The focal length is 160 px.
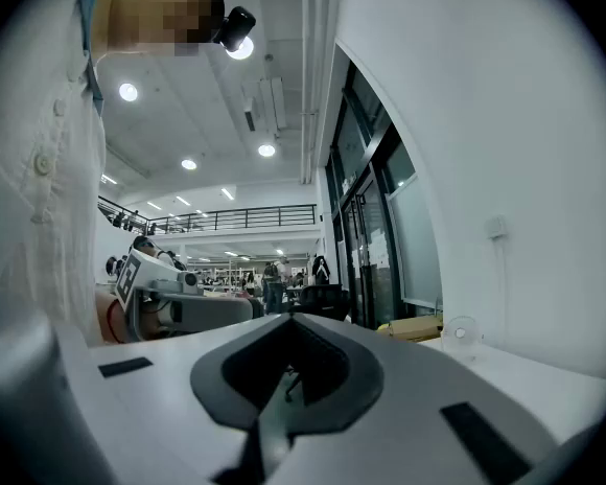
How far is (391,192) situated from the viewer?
186.7cm

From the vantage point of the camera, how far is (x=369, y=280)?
98.90 inches

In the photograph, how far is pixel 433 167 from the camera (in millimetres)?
752

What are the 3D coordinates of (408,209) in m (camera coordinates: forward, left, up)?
(1.532, -1.147, 0.350)

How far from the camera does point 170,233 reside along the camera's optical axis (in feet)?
16.55

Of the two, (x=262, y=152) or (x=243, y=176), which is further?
(x=243, y=176)

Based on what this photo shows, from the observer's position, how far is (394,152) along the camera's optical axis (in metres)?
1.65

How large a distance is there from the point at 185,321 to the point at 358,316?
336.8cm

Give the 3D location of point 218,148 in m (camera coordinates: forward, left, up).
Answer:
(4.296, 2.748, 3.081)

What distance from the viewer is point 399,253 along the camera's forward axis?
1732 millimetres

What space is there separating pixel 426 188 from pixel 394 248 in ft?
3.56

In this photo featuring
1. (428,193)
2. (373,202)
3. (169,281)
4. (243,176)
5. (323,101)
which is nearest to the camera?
(169,281)

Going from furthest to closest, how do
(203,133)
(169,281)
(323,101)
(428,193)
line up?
(203,133), (323,101), (428,193), (169,281)

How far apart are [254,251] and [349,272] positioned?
371.1cm

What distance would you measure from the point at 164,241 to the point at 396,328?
7324 mm

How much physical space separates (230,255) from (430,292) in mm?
5912

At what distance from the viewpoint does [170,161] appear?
4264 millimetres

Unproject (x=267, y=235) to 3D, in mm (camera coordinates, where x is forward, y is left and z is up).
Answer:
(5362, 1215, 235)

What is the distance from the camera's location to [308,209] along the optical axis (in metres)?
5.69

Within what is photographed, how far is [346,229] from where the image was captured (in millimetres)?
3605

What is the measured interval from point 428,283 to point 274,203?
5283 millimetres
